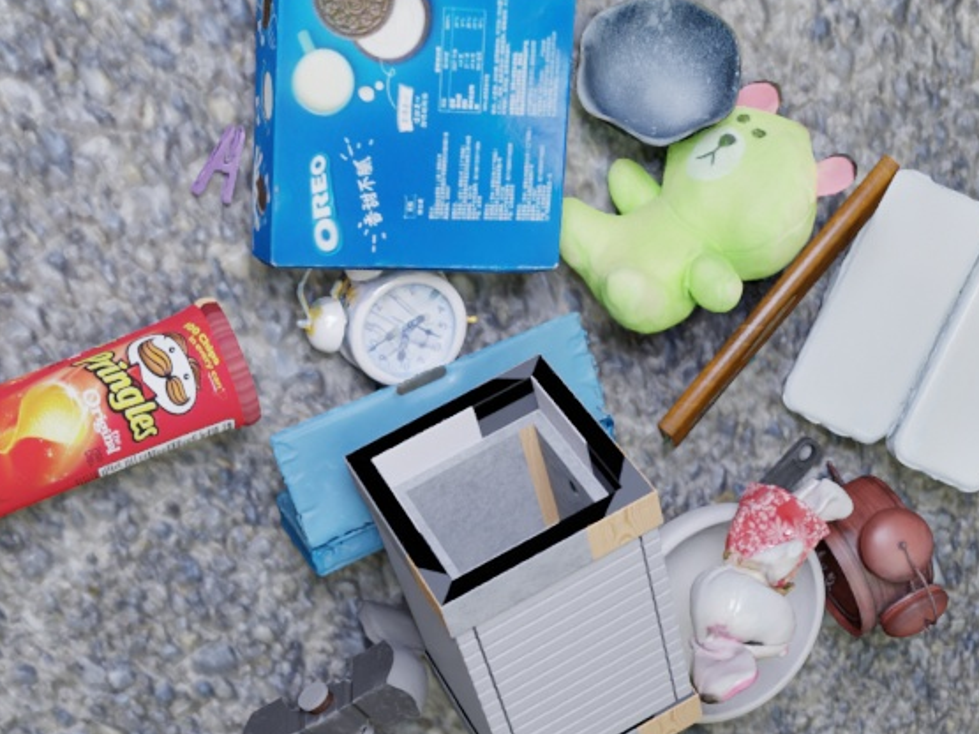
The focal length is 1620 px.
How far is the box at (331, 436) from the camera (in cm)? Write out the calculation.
Edge pixels: (278, 510), (598, 377)
Actual size ~ 23.7 cm
Apparent size = sqrt((598 - 278)**2 + (510 - 377)**2) = 347 px
Distance = focal length * actual size / apparent size = 1620 * 23.7 / 347 = 110.6 cm
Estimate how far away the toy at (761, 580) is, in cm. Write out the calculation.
Edge pixels: (810, 479), (710, 703)
Actual size ~ 17.7 cm
Apparent size = sqrt((810 - 710)**2 + (703 - 479)**2) = 245 px
Distance = focal length * actual size / apparent size = 1620 * 17.7 / 245 = 117.0 cm
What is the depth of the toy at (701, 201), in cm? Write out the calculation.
Edge pixels: (594, 296), (804, 125)
Actual size ~ 18.5 cm
Apparent size = sqrt((804 - 594)**2 + (296 - 125)**2) = 271 px
Distance = focal length * actual size / apparent size = 1620 * 18.5 / 271 = 110.6 cm
